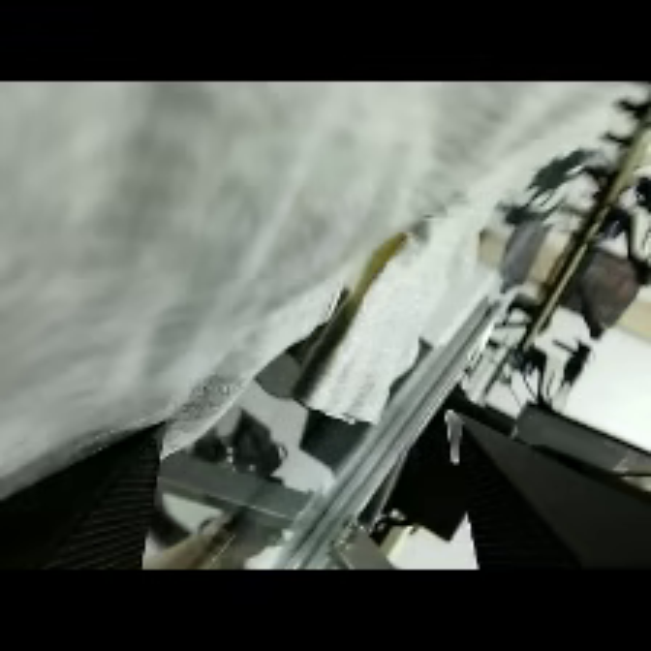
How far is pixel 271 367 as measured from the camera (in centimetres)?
29.1

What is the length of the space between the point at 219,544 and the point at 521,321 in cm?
278.8

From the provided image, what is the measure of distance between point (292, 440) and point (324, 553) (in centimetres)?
17.0

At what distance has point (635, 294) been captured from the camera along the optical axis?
2.751 m

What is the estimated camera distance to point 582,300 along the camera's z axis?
9.676ft

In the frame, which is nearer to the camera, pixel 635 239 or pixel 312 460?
pixel 312 460

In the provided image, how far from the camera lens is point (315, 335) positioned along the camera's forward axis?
31.5cm

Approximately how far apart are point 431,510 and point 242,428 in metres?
0.419

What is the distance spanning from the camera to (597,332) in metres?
3.047

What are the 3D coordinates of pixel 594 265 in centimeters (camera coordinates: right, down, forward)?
(115.0, -27.9, 275.6)

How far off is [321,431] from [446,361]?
284 mm

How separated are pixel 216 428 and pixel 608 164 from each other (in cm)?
243.6

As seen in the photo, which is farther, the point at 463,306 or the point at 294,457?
the point at 463,306

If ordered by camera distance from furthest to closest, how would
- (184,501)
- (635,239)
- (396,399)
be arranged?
(635,239)
(396,399)
(184,501)

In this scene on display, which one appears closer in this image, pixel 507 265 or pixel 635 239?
pixel 507 265

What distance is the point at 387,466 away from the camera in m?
0.579

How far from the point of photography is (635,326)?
394.4 cm

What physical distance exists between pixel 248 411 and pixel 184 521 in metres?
0.055

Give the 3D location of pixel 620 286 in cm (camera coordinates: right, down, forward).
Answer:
(125.5, -19.9, 275.9)

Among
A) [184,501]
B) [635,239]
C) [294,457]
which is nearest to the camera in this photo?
[184,501]

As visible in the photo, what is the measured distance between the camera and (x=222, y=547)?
37.1cm

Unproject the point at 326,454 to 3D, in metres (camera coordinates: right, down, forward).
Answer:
(0.016, 0.079, 0.464)

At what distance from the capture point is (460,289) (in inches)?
23.55
